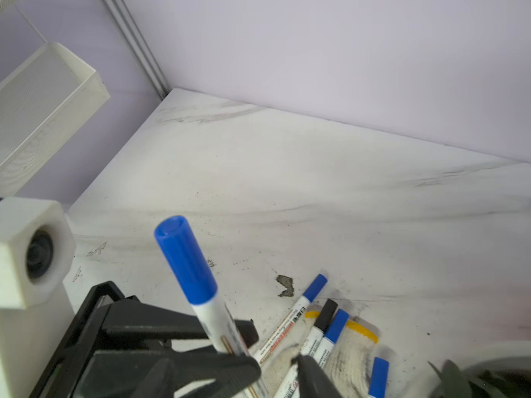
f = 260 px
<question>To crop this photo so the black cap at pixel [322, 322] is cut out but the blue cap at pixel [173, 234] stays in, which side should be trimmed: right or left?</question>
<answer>right</answer>
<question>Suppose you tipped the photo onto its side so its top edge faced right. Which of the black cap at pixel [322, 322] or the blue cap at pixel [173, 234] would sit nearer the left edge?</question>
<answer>the black cap</answer>
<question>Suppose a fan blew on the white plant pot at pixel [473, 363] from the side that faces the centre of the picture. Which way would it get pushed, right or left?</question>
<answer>right</answer>
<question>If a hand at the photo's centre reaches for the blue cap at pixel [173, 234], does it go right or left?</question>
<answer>left</answer>
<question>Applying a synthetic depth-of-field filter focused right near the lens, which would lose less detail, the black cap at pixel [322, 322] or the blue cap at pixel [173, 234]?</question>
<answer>the blue cap</answer>
